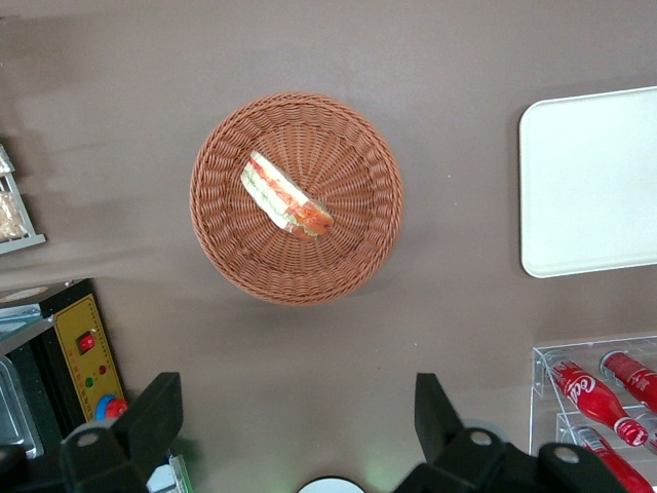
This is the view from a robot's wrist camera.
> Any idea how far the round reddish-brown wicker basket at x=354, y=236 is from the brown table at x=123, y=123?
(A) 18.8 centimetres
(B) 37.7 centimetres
(B) 37.7 centimetres
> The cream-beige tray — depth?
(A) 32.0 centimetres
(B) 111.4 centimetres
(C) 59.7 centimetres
(C) 59.7 centimetres
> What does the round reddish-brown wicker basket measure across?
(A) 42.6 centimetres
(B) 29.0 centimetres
(B) 29.0 centimetres
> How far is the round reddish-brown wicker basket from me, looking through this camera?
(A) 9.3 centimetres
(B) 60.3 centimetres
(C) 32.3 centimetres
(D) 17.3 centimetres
(B) 60.3 centimetres
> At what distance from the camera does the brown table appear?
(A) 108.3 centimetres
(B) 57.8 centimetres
(B) 57.8 centimetres
